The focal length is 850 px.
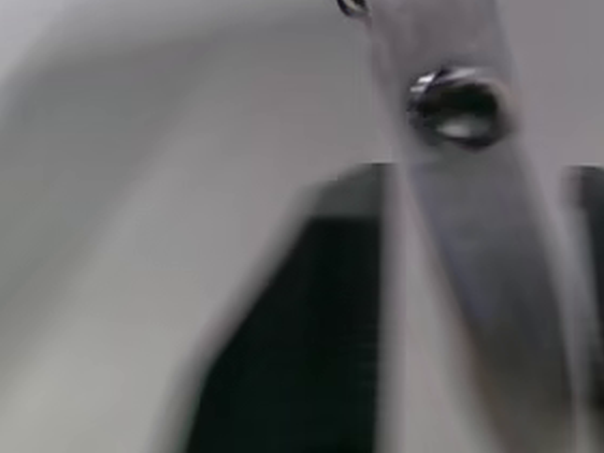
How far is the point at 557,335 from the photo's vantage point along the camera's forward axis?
0.08 m

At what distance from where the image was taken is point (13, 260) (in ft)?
0.62

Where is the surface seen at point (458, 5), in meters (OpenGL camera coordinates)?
(0.016, 0.022, -0.083)

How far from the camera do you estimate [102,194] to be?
19.4cm

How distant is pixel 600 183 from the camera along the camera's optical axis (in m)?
0.08

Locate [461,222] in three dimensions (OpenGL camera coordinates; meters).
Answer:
(0.015, 0.000, -0.080)

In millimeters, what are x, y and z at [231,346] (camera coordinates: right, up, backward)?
(-6, -10, -73)

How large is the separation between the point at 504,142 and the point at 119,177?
0.13 meters

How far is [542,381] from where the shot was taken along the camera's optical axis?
7.9 centimetres

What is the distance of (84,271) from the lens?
0.588 ft

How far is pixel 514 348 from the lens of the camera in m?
0.08

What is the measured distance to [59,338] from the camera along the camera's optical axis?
170 millimetres

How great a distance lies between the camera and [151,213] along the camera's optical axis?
182 mm
